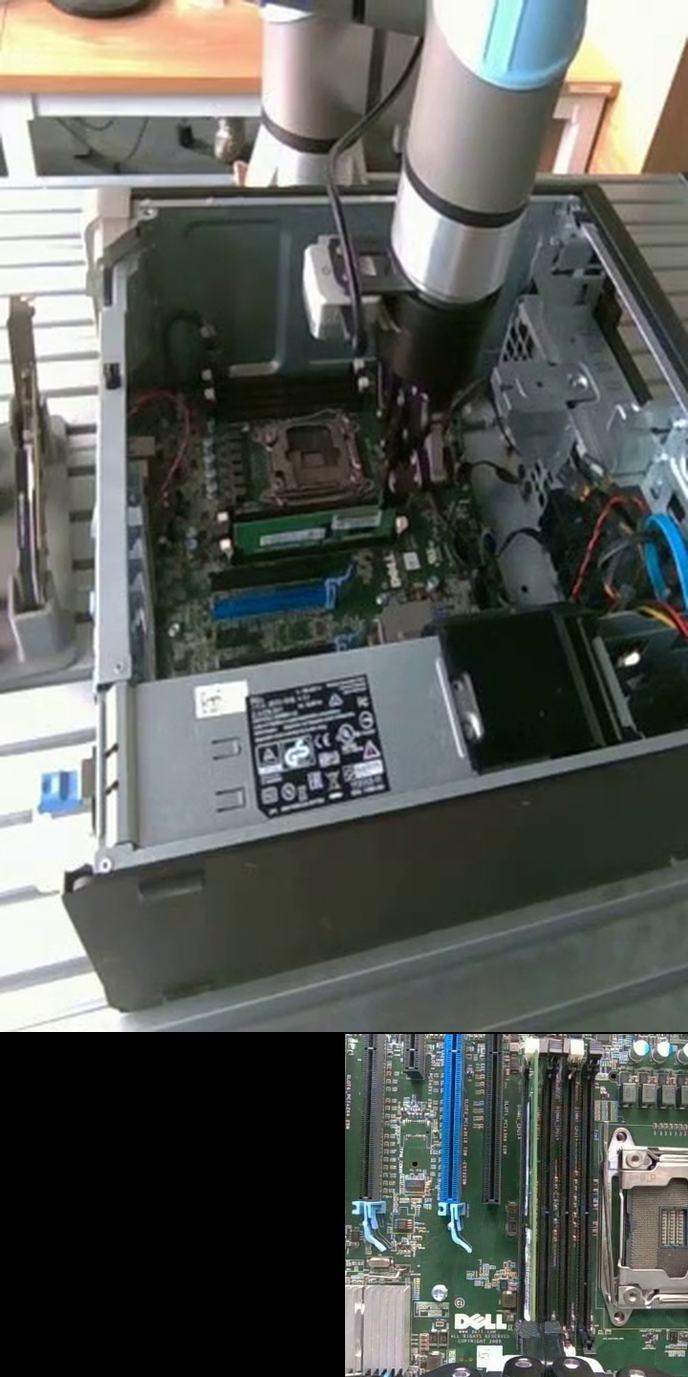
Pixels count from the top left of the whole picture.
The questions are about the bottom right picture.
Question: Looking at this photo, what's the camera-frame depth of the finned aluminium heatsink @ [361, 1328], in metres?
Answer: Maybe 0.188 metres.

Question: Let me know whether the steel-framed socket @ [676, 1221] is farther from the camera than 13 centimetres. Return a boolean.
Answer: true

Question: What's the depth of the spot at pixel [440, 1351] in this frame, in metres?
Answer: It's about 0.197 metres away.

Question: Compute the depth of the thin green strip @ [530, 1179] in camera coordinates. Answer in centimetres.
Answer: Maybe 19.0 centimetres.

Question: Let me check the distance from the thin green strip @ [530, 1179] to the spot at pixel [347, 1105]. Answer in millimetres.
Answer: Around 103 millimetres, point to point.

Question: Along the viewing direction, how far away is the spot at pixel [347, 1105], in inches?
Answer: About 7.6 inches from the camera.

